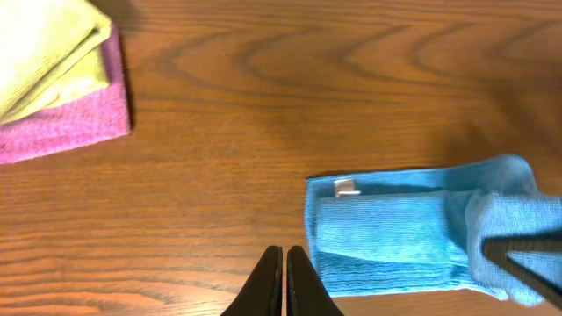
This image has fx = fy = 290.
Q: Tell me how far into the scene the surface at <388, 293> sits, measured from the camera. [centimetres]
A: Maybe 28.8 centimetres.
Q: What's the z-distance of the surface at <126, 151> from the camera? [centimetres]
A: Close to 30.4 centimetres.
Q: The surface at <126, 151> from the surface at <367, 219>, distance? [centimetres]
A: 26.2 centimetres or so.
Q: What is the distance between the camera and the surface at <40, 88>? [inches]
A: About 10.0 inches.
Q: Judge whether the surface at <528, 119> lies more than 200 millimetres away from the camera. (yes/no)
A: Yes
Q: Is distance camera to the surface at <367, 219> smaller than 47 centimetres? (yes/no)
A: Yes
